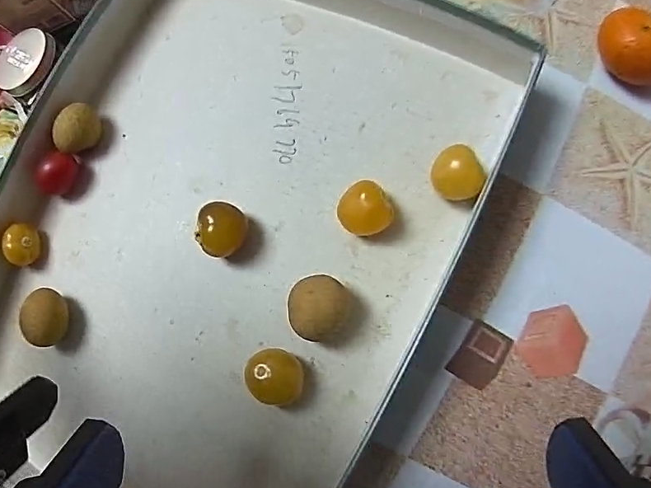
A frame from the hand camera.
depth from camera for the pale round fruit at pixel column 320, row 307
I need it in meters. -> Looks like 0.191 meters.
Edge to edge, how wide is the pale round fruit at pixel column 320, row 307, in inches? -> About 1.0 inches, judging by the image.
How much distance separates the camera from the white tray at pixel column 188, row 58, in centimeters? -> Maybe 23.6 centimeters.
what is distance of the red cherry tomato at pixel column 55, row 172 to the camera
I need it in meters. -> Roughly 0.221 meters from the viewpoint.
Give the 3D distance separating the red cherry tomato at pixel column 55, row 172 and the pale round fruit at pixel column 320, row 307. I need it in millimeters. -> Close to 151 millimeters.
